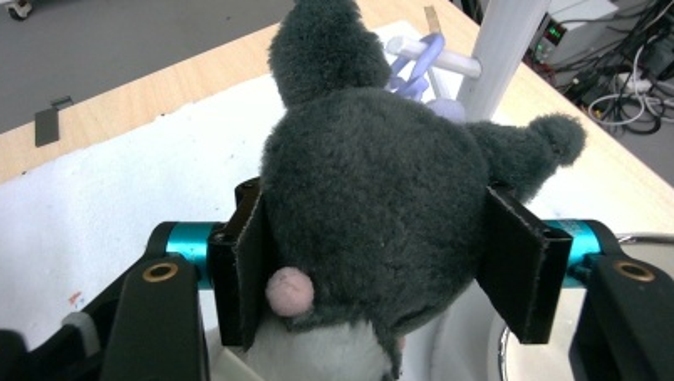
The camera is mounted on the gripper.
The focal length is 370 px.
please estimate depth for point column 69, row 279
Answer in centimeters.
25.8 centimeters

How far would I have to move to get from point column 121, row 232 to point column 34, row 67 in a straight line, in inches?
57.2 inches

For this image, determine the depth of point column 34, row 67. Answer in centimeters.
128.5 centimeters

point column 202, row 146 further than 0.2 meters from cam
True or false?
true

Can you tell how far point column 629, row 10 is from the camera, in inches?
45.5 inches

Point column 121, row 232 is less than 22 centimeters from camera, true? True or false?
false

